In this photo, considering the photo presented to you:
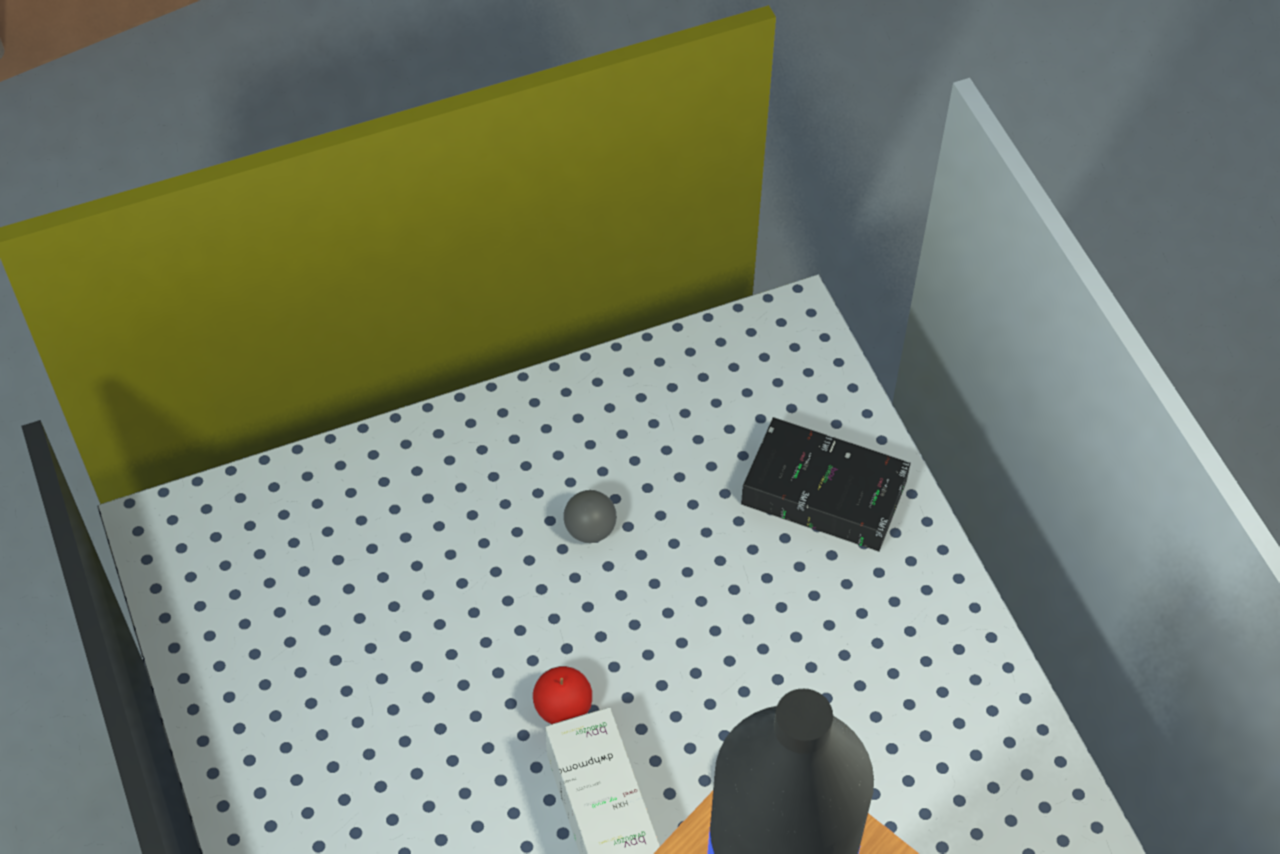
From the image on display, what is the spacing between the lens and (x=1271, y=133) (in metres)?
3.35

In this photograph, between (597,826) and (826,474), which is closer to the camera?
(597,826)

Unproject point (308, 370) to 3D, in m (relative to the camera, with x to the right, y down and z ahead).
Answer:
(-0.400, -0.068, 2.492)

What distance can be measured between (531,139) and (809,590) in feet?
1.95

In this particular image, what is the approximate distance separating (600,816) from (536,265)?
785 millimetres

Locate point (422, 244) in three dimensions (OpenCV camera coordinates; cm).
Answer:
(-25.1, -21.1, 238.4)

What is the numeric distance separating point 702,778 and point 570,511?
31.6 centimetres

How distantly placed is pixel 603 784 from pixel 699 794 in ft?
0.39

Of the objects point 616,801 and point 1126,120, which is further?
point 1126,120

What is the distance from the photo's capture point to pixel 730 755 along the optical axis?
1128 mm

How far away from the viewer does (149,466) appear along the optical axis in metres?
2.52

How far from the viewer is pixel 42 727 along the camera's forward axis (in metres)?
2.75

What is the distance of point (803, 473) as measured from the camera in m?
2.21

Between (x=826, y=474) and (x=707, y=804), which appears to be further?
(x=826, y=474)

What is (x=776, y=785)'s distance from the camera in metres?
1.10

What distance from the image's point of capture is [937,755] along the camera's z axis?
2073 mm

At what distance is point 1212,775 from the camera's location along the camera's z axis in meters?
2.16

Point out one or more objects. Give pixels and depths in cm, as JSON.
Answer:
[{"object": "bottle", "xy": [791, 782], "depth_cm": 109.1}]
